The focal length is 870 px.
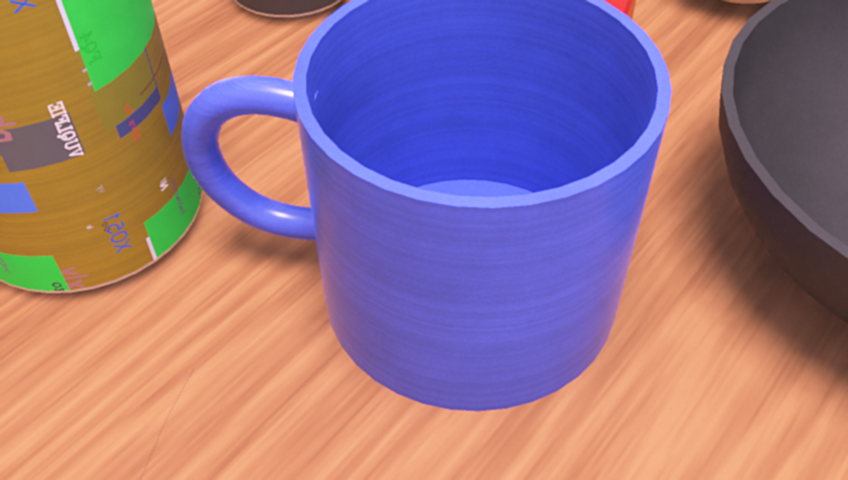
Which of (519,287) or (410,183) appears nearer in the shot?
(519,287)

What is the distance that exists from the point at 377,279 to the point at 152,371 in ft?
0.267

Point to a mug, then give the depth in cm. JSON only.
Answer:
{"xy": [460, 130], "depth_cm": 27.1}

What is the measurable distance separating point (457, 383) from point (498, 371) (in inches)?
0.46

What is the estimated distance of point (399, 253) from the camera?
0.628ft

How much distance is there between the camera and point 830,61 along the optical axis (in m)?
0.289

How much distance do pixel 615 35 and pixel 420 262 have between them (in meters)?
0.081

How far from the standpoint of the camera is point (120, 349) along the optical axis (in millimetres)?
248

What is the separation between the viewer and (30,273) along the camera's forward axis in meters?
0.250

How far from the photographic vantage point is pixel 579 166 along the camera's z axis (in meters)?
0.259

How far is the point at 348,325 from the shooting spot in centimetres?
23.2

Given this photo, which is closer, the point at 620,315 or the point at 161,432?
the point at 161,432

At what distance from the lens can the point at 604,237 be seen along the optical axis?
0.640ft

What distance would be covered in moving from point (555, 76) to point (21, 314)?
17.1cm

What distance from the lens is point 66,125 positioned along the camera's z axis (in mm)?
216

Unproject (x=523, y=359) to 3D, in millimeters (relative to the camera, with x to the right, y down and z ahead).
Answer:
(25, 30, 218)

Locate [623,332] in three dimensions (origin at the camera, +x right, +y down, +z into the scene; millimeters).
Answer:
(58, 27, 250)

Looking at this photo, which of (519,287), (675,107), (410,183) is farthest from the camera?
(675,107)
